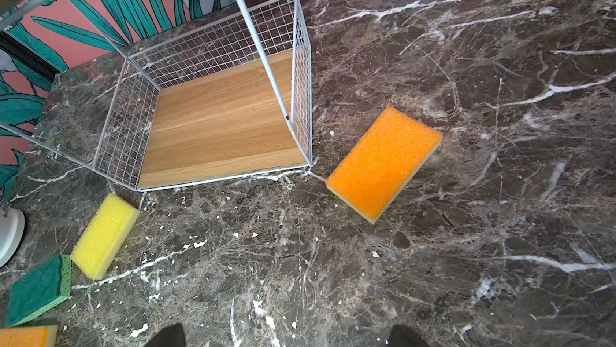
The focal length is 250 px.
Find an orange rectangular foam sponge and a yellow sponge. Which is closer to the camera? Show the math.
Orange rectangular foam sponge: at (398, 142), depth ~ 27.7 cm
Yellow sponge: at (105, 234), depth ~ 39.2 cm
Depths: 27.7 < 39.2
Closer to the camera: orange rectangular foam sponge
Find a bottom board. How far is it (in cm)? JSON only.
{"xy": [219, 132], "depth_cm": 38.8}
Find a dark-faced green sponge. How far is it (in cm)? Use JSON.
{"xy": [41, 289], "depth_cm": 40.3}
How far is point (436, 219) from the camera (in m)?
0.259
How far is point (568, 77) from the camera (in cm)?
25.9
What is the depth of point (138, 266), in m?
0.373
